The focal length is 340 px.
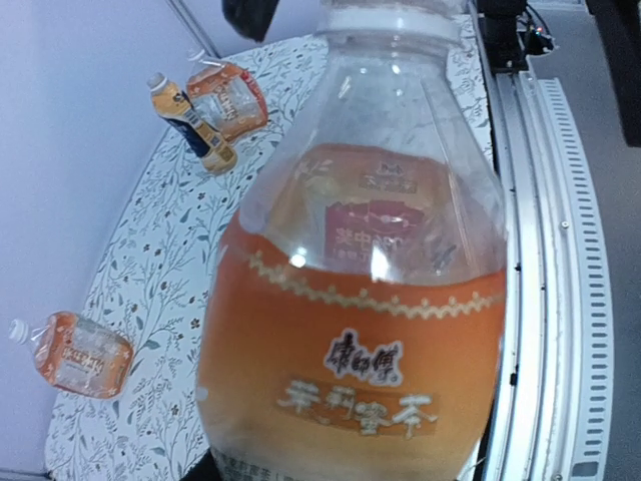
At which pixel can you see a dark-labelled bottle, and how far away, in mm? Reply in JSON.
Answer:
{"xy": [190, 120], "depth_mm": 486}

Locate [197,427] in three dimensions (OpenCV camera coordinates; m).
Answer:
(-0.153, 0.244, 0.372)

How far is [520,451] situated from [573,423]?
0.061 metres

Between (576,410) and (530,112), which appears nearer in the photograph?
(576,410)

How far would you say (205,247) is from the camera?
515 millimetres

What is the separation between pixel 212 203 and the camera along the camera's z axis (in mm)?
556

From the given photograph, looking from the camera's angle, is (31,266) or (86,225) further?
(86,225)

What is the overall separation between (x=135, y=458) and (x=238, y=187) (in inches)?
18.09

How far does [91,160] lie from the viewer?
61.8cm

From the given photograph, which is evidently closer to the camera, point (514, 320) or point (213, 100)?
point (514, 320)

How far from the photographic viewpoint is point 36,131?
487 millimetres

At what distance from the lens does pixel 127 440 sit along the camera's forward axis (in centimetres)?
39.2

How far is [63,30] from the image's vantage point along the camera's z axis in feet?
1.625

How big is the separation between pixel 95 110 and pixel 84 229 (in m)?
0.264

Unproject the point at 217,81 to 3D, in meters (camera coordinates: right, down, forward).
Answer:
(-0.169, -0.263, 0.524)

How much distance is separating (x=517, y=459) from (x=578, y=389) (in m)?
0.093

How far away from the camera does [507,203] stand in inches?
14.71

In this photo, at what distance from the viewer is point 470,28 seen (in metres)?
0.526

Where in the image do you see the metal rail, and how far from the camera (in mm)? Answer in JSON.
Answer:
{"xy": [546, 251], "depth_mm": 329}
